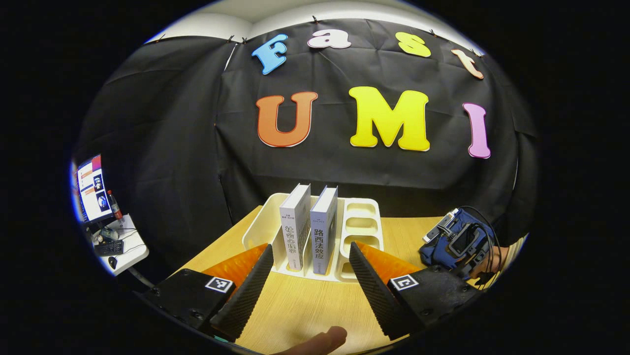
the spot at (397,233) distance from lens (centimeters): 50.6
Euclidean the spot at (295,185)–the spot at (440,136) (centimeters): 70.2
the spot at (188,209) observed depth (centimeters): 64.4
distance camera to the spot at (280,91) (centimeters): 62.7
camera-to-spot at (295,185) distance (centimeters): 70.9
